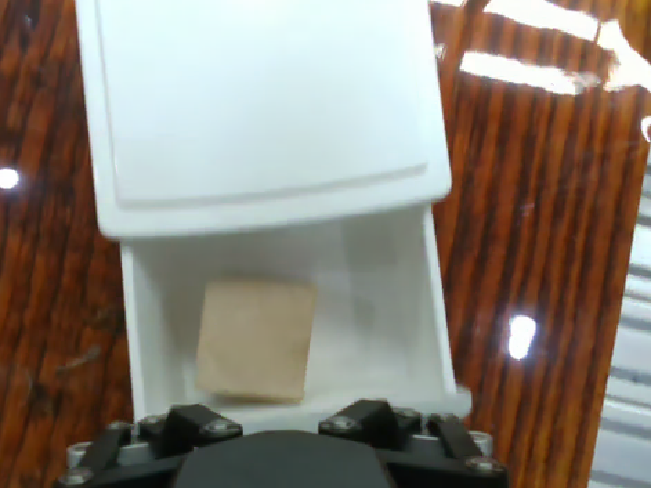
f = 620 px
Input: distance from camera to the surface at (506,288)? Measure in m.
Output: 0.487 m
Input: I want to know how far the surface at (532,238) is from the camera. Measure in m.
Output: 0.490 m
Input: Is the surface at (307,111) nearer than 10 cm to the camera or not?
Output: No
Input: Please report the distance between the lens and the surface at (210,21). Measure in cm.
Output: 28.8 cm
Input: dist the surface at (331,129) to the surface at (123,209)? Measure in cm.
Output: 10.2 cm
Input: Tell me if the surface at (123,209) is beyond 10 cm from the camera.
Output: Yes
